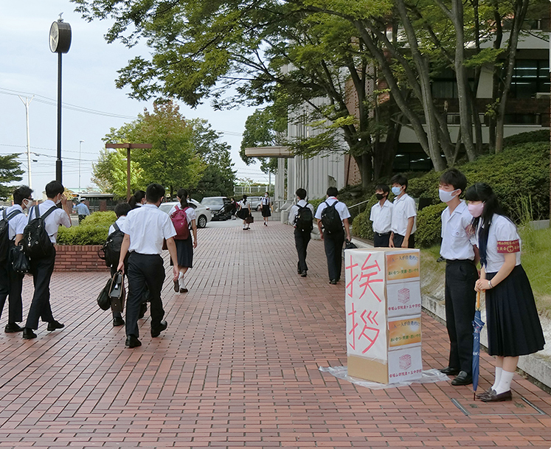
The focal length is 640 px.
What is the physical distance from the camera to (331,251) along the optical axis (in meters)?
11.8

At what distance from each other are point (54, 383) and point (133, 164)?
50.1 metres

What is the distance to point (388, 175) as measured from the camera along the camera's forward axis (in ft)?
80.9

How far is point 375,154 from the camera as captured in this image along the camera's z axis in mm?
24672

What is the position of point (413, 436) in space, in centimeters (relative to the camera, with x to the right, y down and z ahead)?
(97, 148, 447)

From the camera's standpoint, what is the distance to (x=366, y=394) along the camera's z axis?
5453 mm

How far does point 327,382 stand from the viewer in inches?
230

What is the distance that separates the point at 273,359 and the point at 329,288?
193 inches

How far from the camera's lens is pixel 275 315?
9.09m

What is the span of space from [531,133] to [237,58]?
9797mm

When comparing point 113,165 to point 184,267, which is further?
point 113,165

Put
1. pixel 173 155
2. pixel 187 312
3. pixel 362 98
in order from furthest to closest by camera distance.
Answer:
1. pixel 173 155
2. pixel 362 98
3. pixel 187 312

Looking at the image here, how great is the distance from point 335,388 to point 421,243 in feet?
20.3

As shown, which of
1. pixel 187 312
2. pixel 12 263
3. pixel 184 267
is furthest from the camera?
pixel 184 267

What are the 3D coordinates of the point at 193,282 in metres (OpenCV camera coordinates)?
(-1.62, 1.14, 12.61)

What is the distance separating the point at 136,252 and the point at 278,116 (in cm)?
1978

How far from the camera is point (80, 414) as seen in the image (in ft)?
16.3

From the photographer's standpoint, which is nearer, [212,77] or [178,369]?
[178,369]

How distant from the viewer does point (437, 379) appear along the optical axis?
586cm

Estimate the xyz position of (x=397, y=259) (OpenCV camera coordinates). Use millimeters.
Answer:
(1100, 311, 5723)

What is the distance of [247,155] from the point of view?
42094 mm

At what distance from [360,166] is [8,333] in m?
18.9

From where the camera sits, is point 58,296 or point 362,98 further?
point 362,98
